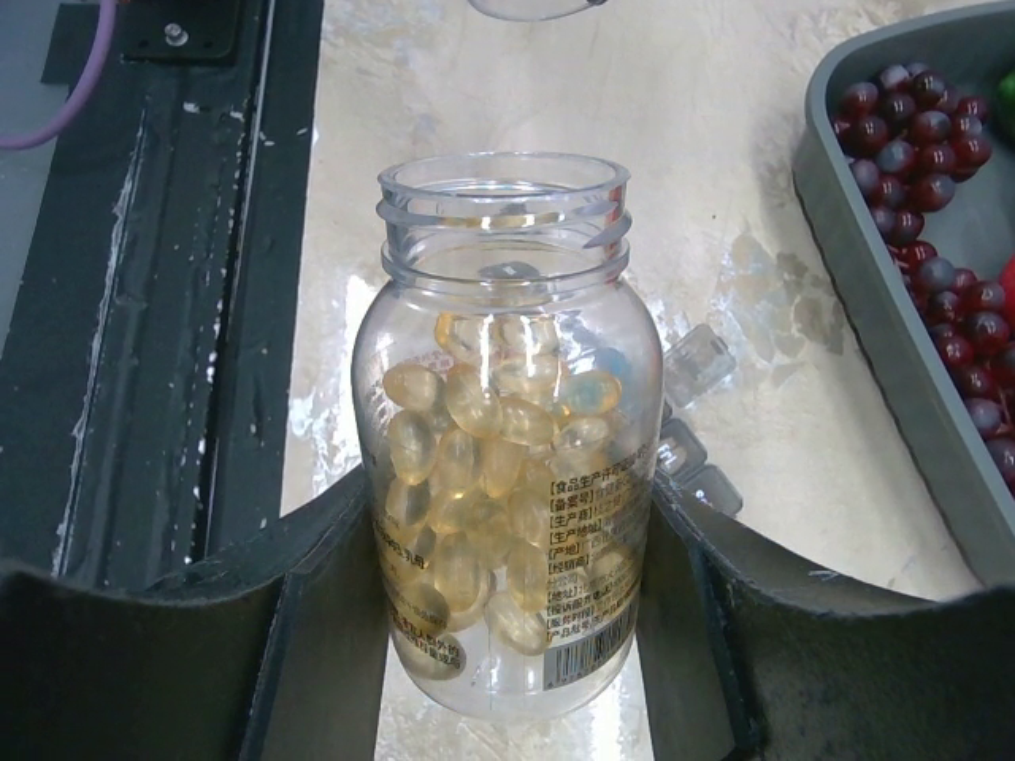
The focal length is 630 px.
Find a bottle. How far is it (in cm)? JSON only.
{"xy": [509, 355], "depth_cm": 8.1}
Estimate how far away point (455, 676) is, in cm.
10.7
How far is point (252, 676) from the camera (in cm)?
6.5
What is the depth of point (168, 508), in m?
0.31
